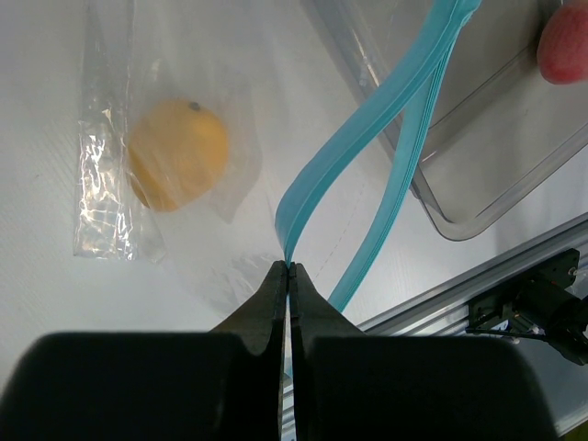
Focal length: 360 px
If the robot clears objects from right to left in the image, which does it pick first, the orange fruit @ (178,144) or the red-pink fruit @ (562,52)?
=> the red-pink fruit
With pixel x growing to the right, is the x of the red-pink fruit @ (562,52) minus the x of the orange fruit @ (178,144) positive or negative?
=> positive
